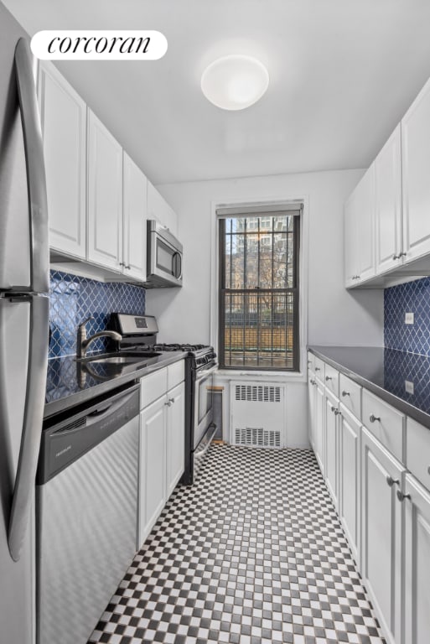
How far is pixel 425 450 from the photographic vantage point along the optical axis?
0.83m

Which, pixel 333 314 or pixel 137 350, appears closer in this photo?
pixel 137 350

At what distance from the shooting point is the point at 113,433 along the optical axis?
1.21 m

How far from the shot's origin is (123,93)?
194 cm

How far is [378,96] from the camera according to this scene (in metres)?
1.97

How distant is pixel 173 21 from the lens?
147 cm

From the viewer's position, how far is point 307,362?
294 cm

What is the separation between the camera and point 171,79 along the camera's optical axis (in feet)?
5.98

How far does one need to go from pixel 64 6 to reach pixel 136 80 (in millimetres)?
473

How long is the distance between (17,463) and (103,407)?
47 cm

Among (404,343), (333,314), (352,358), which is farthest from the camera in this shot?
(333,314)

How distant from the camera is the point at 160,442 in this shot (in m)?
1.75

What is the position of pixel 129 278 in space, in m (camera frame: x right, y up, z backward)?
(-0.59, 0.30, -2.24)

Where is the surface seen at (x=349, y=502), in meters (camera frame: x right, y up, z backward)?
(0.64, -0.86, -1.53)

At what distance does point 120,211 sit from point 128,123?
30.9 inches

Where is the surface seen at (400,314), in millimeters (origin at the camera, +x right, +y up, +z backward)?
(1436, 62, -2492)

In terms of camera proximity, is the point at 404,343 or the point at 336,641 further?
the point at 404,343

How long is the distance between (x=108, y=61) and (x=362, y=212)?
1860 millimetres

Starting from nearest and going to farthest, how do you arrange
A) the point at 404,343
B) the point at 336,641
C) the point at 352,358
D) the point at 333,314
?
the point at 336,641, the point at 352,358, the point at 404,343, the point at 333,314

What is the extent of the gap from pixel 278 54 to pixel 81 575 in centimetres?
237

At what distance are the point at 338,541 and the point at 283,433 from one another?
130 cm

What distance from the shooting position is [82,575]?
3.30 ft

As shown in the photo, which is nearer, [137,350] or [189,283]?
[137,350]
